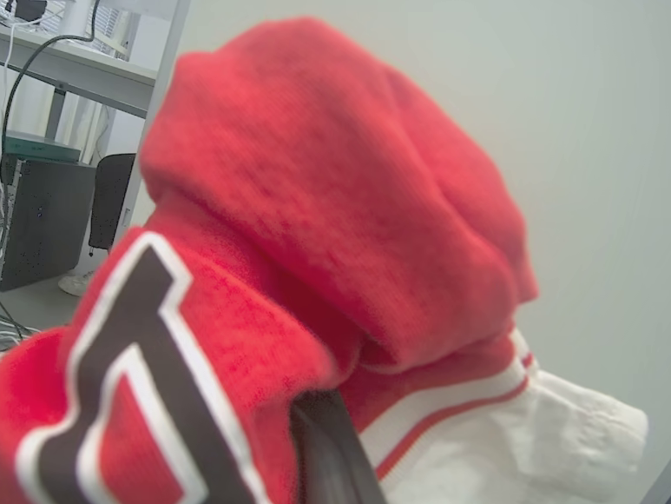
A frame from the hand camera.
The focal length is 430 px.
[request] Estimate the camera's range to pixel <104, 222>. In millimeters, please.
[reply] 1406 millimeters or so.
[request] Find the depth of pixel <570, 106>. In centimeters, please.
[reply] Roughly 62.5 centimeters.
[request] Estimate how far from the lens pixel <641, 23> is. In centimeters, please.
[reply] Maybe 60.3 centimeters.
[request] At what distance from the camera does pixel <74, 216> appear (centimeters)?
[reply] Close to 154.0 centimeters.
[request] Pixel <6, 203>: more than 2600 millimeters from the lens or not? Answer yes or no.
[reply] no
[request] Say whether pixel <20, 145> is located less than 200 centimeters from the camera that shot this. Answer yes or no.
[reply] yes
